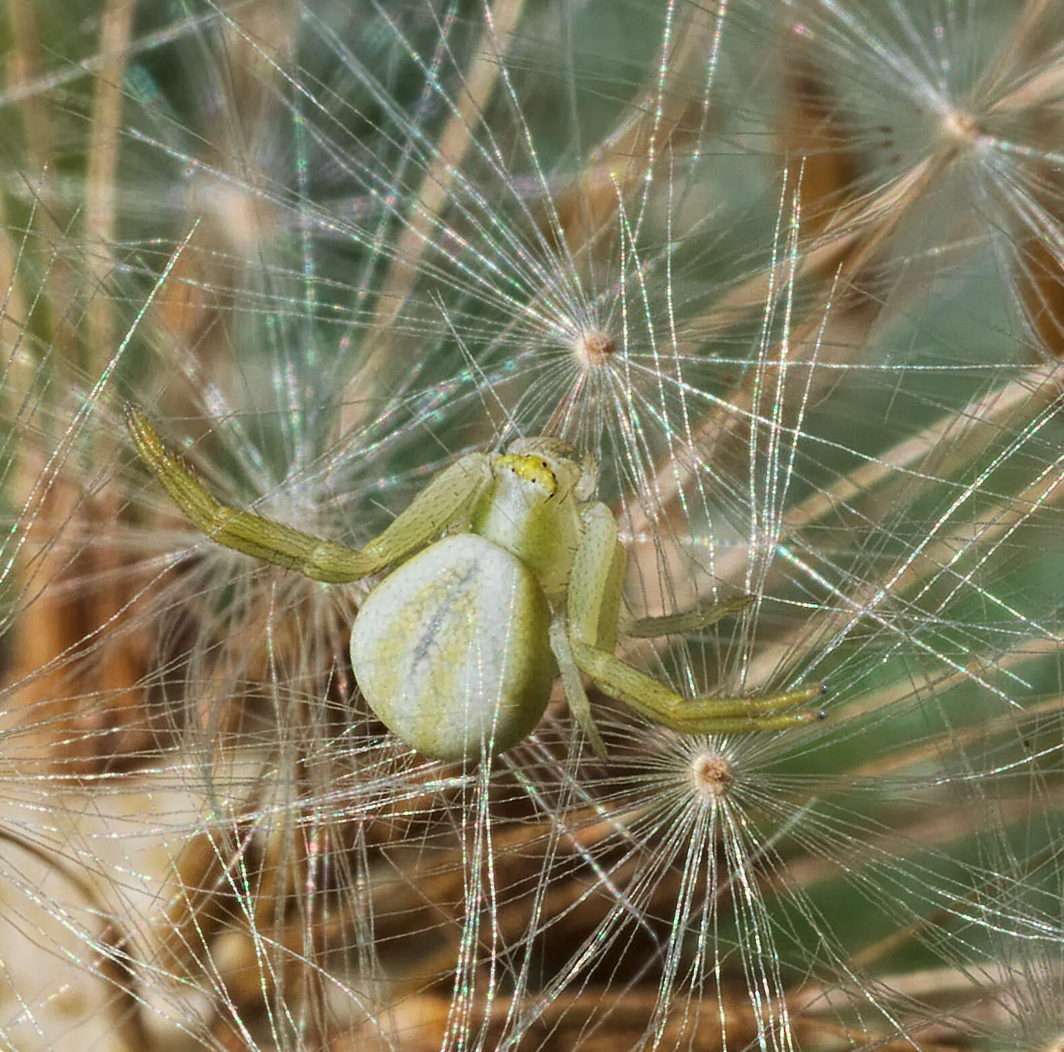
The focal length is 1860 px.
Guess the length of the pale yellow spider at [487, 603]. Roughly is fine.
=> Taking its longest dimension, the pale yellow spider at [487, 603] measures about 2 cm.
What distance separates the pale yellow spider at [487, 603] from the camera? Roughly is fine.
=> The range from the camera to the pale yellow spider at [487, 603] is 5 cm.
